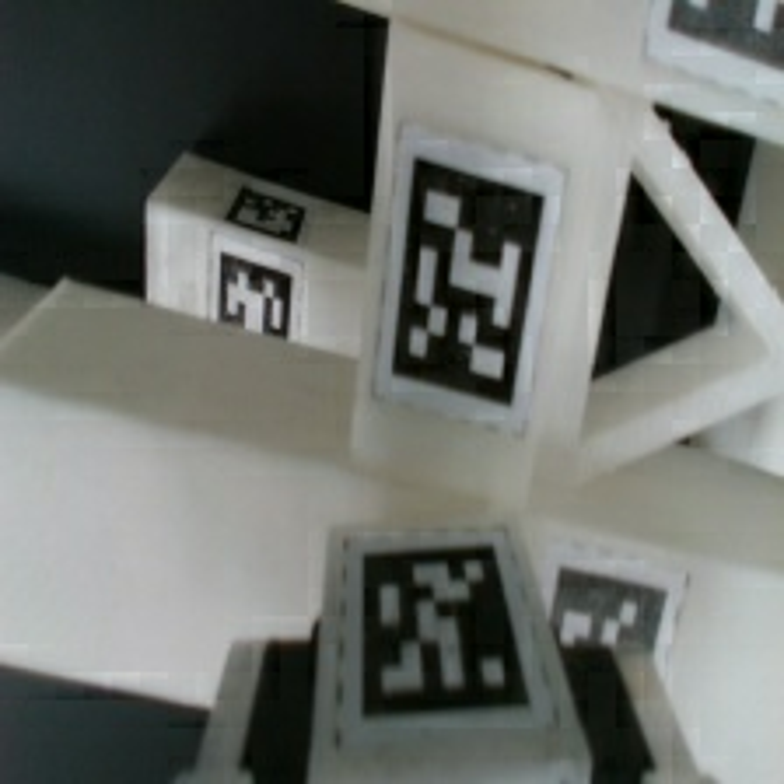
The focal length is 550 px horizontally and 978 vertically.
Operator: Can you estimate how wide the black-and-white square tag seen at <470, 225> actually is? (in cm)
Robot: 2.5
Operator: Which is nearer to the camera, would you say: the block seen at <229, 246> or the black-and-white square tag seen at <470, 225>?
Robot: black-and-white square tag
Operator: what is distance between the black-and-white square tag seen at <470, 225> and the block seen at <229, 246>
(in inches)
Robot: 3.6
